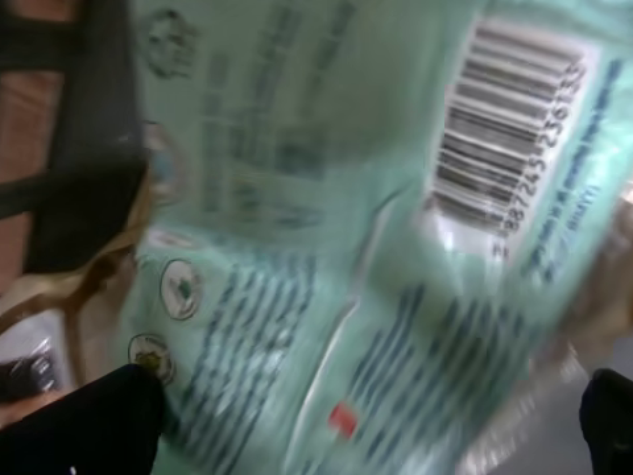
Operator: Looking from the camera, where would a wedge on the printed barcode at column 507, row 129 stop it from drifting sideways into the mint-green packet at column 332, row 251, right or left?
Robot: Left.
Operator: If you walked around to the far side and faced the camera, would the printed barcode at column 507, row 129 be on your left or right relative to the mint-green packet at column 332, row 251?
Robot: Left.
